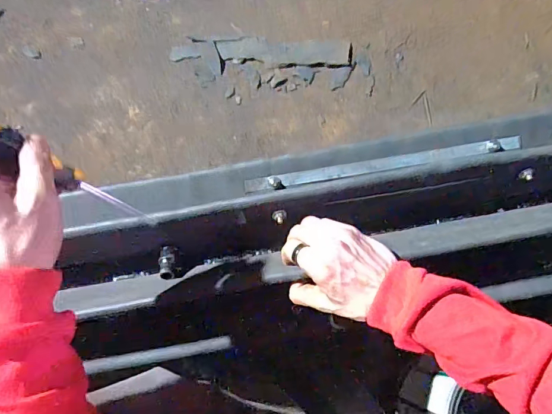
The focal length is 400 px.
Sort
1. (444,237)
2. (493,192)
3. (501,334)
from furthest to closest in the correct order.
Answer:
(493,192), (444,237), (501,334)

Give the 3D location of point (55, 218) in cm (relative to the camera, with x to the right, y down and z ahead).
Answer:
(-15.0, 0.8, 27.3)

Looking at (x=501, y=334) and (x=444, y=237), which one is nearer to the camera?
(x=501, y=334)

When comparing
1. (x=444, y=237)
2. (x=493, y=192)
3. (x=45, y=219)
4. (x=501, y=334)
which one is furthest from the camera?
(x=493, y=192)

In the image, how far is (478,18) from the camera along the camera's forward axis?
0.856 metres

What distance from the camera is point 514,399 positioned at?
297mm

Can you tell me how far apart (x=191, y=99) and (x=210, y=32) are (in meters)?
0.163

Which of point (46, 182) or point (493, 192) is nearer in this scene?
point (46, 182)

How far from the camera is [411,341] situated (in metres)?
0.349

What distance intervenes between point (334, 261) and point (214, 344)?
0.596 feet

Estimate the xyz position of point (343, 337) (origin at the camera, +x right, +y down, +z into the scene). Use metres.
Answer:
(0.114, 0.221, 0.680)

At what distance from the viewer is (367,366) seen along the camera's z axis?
671mm

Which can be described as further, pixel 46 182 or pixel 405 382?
pixel 405 382

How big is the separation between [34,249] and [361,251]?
0.260 meters

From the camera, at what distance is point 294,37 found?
0.864 meters

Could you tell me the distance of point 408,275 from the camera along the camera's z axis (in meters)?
0.360

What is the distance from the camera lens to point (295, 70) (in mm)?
835

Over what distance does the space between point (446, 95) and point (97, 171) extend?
2.354 feet

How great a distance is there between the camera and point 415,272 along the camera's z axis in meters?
0.362

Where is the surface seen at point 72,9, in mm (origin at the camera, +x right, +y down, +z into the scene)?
(-461, -446, 907)

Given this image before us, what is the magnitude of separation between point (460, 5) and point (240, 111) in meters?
0.533

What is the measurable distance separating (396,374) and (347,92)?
541 mm

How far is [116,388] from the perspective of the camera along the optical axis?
35.6 cm
